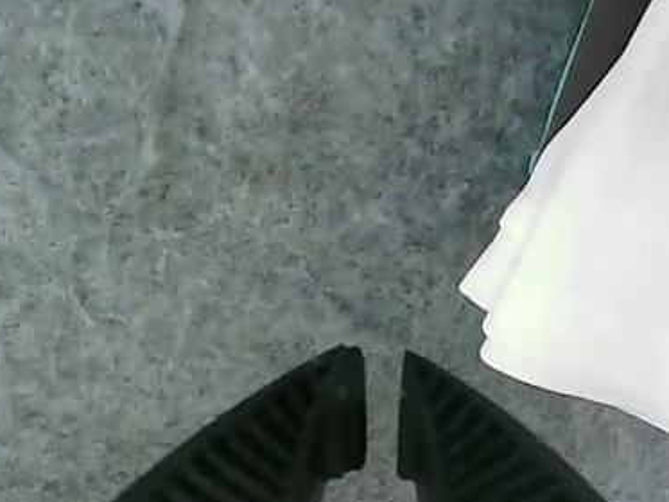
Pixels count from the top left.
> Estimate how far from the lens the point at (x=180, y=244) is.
Around 0.244 metres
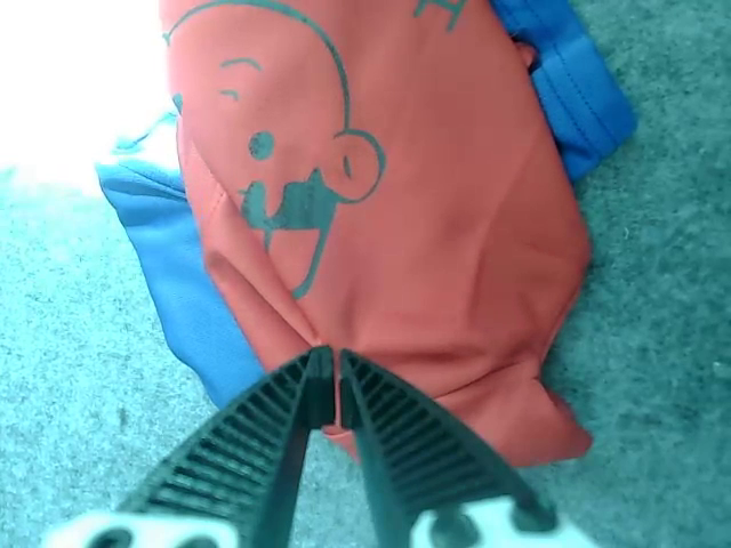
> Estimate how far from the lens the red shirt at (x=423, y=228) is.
Around 0.195 metres
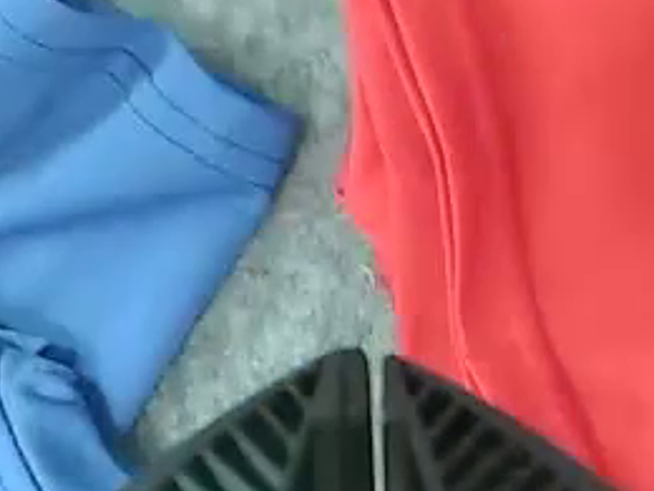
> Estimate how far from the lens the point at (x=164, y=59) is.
Around 0.265 metres
